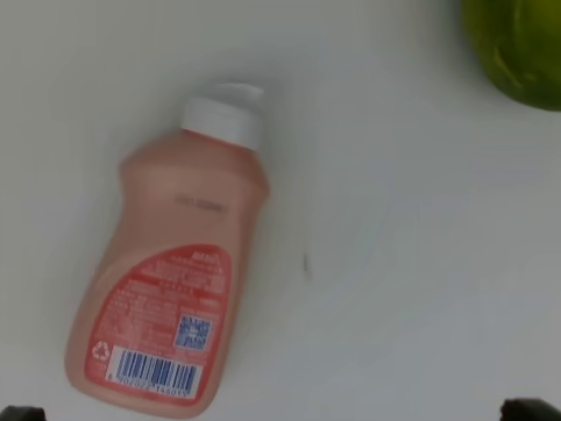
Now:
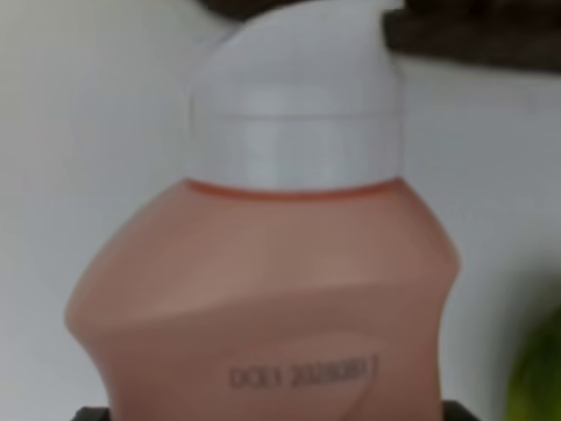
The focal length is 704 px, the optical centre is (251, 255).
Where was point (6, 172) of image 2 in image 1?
out of view
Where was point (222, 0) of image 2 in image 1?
out of view
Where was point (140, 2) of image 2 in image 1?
out of view
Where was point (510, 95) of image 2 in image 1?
out of view
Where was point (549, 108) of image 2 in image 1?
out of view
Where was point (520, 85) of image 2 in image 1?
out of view
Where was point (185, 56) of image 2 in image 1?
out of view
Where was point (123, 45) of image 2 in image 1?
out of view
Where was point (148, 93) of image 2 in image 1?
out of view
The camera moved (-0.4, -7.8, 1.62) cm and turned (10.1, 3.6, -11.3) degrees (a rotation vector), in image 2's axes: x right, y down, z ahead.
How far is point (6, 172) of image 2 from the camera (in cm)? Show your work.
Match in image 1: out of view, so can't triangulate
Depth by eye: about 23.2 cm
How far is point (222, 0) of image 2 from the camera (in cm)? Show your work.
Match in image 1: out of view, so can't triangulate
Depth by eye: about 23.4 cm
